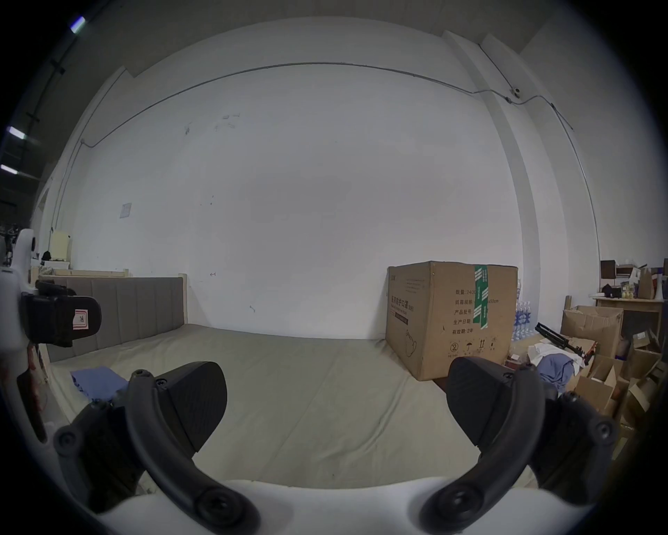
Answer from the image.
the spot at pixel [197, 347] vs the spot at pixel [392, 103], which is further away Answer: spot at pixel [392, 103]
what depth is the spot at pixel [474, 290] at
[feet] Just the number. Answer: 2.3
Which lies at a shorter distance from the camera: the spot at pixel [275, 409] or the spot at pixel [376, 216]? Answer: spot at pixel [275, 409]
